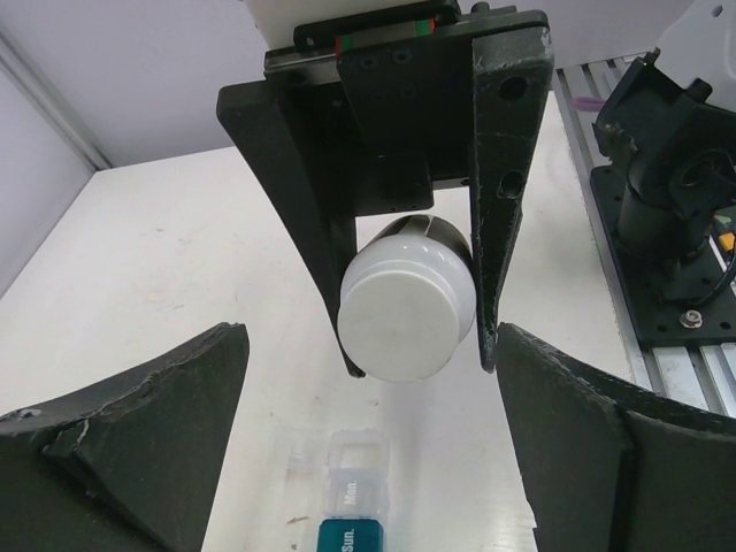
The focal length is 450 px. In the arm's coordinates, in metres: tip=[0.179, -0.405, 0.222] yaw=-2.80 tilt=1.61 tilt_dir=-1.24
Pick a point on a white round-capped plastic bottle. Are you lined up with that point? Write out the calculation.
White round-capped plastic bottle: pixel (407, 292)
Spot straight below the gripper: (368, 335)
Gap right in the image ≈ 0.016 m
Gap up in the image ≈ 0.004 m
Image right, in the arm's axes = (cos(yaw), sin(yaw)) = (cos(-2.80), sin(-2.80)) = (-0.942, -0.335)
Image up, in the arm's axes = (-sin(yaw), cos(yaw)) = (0.335, -0.942)
Move = gap right × image right + gap up × image up = 0.016 × (-0.942, -0.335) + 0.004 × (0.335, -0.942) = (-0.014, -0.009) m
Goal = tip + move = (0.179, -0.405) + (-0.014, -0.009) = (0.165, -0.414) m
Length of the move = √((-0.014)² + (-0.009)²) = 0.017 m
Lined up (within 0.02 m)? 0.017 < 0.02, so yes
